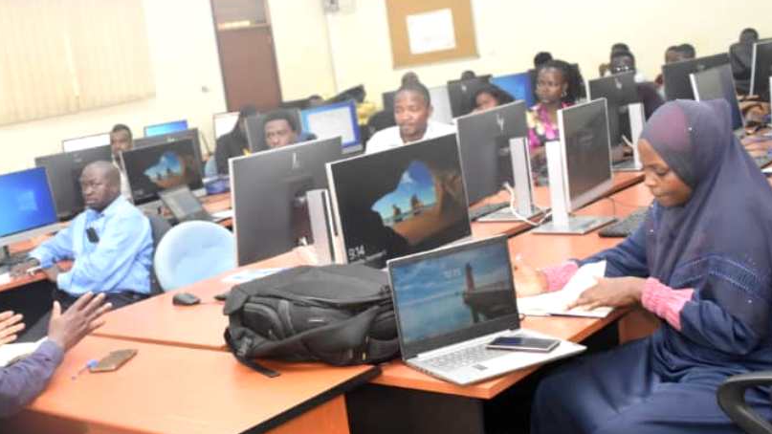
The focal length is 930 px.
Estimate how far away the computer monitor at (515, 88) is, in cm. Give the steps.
Edges: (490, 81), (533, 81)
Actual size ≈ 33.2 cm
Apparent size = 533 − 490 = 43 px
Distance = focal length × actual size ÷ apparent size = 930 × 33.2 ÷ 43 = 718.0 cm
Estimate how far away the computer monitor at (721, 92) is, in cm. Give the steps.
Edges: (722, 64), (739, 131)
Actual size ≈ 39.0 cm
Apparent size = √((739 − 722)² + (131 − 64)²) = 69 px
Distance = focal length × actual size ÷ apparent size = 930 × 39.0 ÷ 69 = 525.7 cm
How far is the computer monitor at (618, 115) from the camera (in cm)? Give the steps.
Edges: (613, 74), (613, 146)
Actual size ≈ 37.5 cm
Apparent size = 146 − 74 = 72 px
Distance = focal length × actual size ÷ apparent size = 930 × 37.5 ÷ 72 = 484.4 cm
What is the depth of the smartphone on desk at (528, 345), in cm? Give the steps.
Edges: (490, 341), (558, 346)
Actual size ≈ 16.3 cm
Apparent size = √((558 − 490)² + (346 − 341)²) = 68 px
Distance = focal length × actual size ÷ apparent size = 930 × 16.3 ÷ 68 = 222.9 cm
